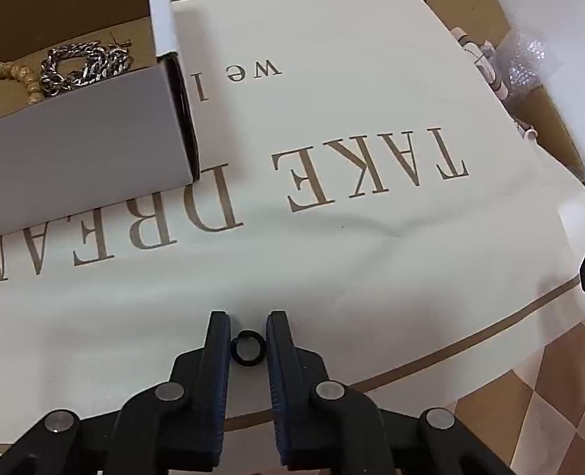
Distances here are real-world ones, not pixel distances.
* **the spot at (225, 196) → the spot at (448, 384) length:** 12.2 cm.
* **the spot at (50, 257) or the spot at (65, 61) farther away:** The spot at (65, 61).
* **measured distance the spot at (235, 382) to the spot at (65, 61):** 18.1 cm.
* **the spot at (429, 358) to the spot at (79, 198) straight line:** 15.4 cm.
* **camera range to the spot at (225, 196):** 14.2 cm.
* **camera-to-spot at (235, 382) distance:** 12.2 cm.
